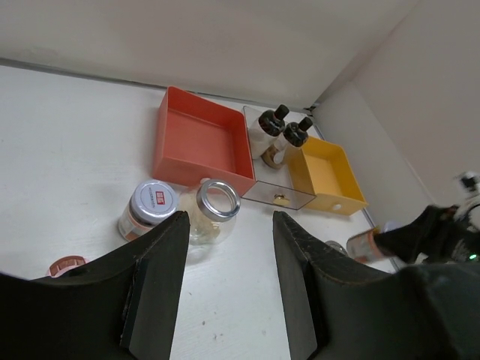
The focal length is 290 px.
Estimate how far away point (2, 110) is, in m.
0.447
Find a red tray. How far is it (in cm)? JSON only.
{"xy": [202, 139], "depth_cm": 64.4}
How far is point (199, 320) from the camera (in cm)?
43.4
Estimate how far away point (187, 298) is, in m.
0.443
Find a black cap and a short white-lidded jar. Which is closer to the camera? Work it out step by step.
Black cap: at (282, 110), depth ≈ 60.8 cm
Short white-lidded jar: at (154, 200), depth ≈ 39.4 cm
Compare the depths: 39.4 < 60.8
Closer to the camera: short white-lidded jar
